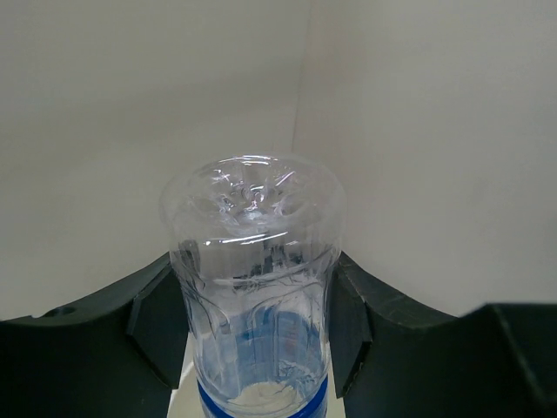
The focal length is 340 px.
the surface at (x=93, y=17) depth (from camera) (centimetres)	33.6
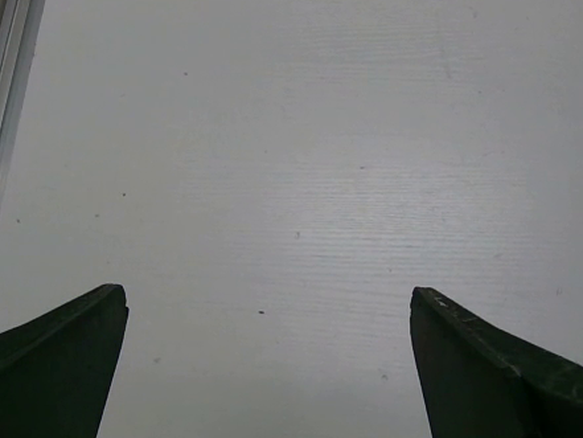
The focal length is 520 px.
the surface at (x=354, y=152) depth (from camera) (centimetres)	42.1
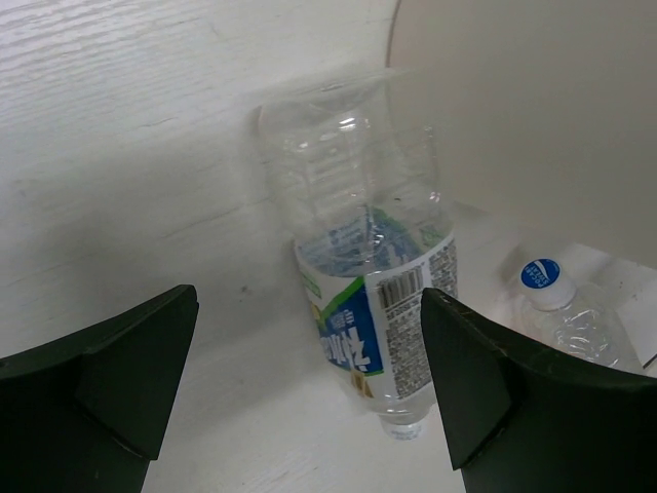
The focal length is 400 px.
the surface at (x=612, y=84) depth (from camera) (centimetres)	12.7
